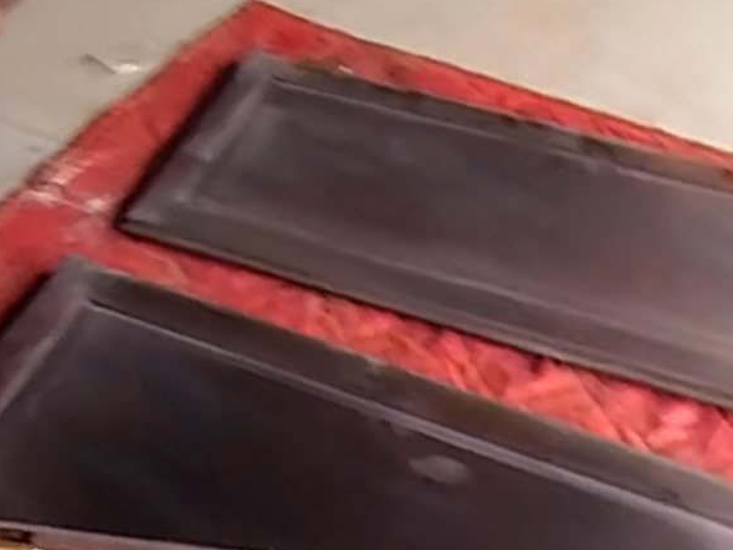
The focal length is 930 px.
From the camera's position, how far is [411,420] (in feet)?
2.604

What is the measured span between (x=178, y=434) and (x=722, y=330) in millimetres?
518

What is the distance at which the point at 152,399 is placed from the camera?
31.17 inches

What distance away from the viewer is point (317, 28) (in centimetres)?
123.5

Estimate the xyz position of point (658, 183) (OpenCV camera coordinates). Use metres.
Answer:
(0.315, -0.099, 1.024)

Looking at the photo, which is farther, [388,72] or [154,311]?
[388,72]

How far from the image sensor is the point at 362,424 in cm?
77.6

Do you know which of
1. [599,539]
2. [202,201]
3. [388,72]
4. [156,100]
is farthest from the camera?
[388,72]

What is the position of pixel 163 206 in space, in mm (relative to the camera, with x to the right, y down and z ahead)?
(-211, -71, 959)

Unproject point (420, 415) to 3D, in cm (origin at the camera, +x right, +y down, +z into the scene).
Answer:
(4.5, 12.0, 79.7)

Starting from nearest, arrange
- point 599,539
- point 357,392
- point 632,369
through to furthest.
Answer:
point 599,539
point 357,392
point 632,369

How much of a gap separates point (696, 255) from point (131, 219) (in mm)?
571

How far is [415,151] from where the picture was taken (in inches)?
40.38

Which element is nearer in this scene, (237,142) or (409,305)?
(409,305)

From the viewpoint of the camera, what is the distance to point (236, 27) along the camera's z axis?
121.2 cm

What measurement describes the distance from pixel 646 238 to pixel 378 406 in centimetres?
36.1

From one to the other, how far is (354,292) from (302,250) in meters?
0.068

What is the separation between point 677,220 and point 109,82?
0.701 metres

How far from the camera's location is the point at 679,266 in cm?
94.8

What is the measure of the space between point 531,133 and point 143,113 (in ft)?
1.460

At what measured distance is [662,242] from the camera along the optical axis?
968 millimetres

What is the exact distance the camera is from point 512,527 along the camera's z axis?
28.33 inches
